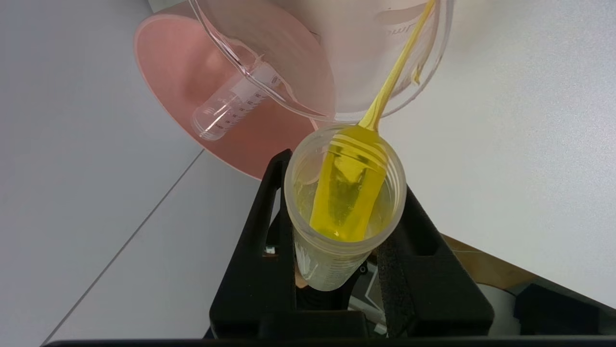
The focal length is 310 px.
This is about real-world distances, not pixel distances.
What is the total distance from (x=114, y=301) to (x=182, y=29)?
1.107 ft

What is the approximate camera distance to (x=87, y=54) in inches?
9.64

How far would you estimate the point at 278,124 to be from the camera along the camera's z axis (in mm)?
280

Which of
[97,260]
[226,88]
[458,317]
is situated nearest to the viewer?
[458,317]

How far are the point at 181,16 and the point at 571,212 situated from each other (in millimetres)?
301

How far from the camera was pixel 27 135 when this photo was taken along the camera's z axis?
229 millimetres

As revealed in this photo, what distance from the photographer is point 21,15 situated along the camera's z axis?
0.658ft

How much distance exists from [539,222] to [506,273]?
2300 millimetres

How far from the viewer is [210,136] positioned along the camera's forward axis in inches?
10.24

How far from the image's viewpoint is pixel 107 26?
0.25 m

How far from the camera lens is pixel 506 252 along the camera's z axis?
0.32m

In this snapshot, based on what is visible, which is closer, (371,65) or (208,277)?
(371,65)

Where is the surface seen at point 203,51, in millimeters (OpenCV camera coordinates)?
(-78, -92, 240)

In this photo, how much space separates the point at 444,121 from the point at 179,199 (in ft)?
1.12

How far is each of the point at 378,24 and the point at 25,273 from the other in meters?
0.35

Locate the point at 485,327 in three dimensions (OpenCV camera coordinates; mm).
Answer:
(37, 32, 63)

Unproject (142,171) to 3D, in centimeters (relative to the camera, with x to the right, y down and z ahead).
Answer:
(-18.1, 0.1, 34.5)

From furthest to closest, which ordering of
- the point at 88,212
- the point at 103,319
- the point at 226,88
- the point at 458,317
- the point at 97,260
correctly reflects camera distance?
the point at 103,319 → the point at 97,260 → the point at 88,212 → the point at 226,88 → the point at 458,317

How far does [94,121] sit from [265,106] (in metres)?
0.15

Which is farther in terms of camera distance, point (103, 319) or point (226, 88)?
point (103, 319)

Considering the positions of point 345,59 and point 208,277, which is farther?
point 208,277

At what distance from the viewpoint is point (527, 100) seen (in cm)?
18.6

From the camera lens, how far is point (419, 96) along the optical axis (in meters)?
0.22
